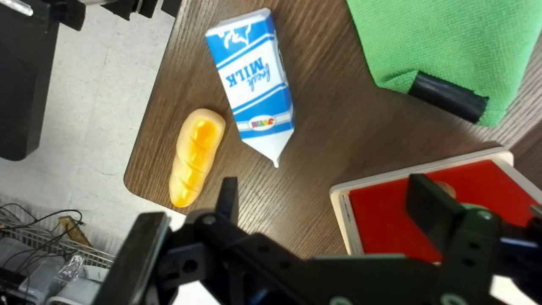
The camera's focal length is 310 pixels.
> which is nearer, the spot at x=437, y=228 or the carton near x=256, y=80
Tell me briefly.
The spot at x=437, y=228, I think.
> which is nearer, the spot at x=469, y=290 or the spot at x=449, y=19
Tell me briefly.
The spot at x=469, y=290, I think.
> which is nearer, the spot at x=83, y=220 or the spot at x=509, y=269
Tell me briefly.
The spot at x=509, y=269, I think.
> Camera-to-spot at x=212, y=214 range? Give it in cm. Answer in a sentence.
The spot at x=212, y=214 sits about 11.6 centimeters away.
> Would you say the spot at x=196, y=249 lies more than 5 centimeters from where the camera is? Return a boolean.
true
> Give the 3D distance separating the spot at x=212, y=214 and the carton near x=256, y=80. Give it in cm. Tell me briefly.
Roughly 11.3 centimeters.
